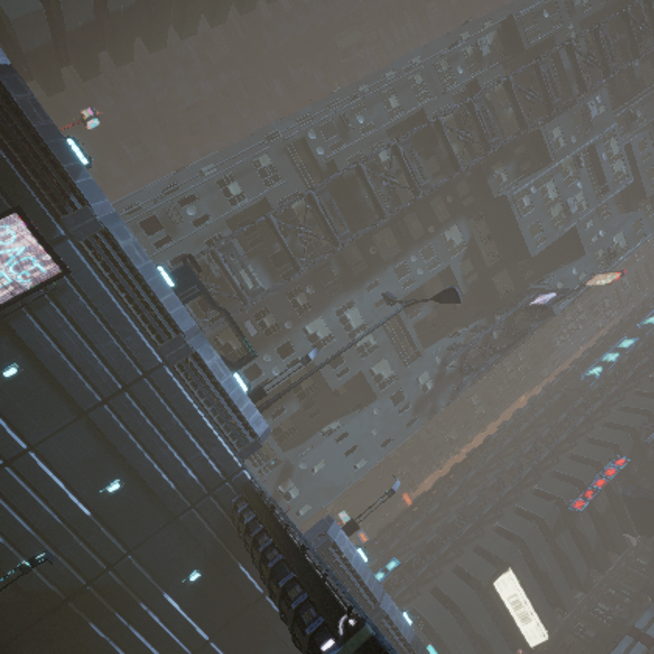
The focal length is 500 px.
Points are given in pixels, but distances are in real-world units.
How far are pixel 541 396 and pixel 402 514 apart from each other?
23.8 meters

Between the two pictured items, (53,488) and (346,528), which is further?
(346,528)

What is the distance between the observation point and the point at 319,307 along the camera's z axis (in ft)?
131

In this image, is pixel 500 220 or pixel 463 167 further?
pixel 500 220

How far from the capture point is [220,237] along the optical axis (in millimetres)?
37320

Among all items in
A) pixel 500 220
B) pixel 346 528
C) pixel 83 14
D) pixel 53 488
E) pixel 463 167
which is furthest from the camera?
pixel 500 220

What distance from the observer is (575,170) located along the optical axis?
4515 cm

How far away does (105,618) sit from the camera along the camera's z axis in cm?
2137

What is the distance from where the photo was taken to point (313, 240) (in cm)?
3811

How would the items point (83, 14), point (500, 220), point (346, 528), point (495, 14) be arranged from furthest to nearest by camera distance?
1. point (495, 14)
2. point (500, 220)
3. point (83, 14)
4. point (346, 528)

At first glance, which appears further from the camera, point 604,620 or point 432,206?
point 604,620

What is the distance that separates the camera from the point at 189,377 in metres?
23.0

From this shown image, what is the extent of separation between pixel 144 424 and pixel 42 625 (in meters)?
9.25

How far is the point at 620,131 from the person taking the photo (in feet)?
167

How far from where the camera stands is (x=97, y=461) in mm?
21517

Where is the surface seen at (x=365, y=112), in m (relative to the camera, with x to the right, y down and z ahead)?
(3.22, -16.34, 40.97)

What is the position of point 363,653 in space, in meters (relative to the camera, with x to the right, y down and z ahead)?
(0.87, 7.77, 10.98)

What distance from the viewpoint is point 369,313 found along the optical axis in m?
41.3

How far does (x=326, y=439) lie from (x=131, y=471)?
2024 centimetres

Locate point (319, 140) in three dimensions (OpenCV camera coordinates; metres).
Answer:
(-0.27, -13.69, 39.71)

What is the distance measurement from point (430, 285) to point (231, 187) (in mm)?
18757

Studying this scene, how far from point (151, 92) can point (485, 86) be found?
130 feet

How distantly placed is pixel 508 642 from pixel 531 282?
120 ft
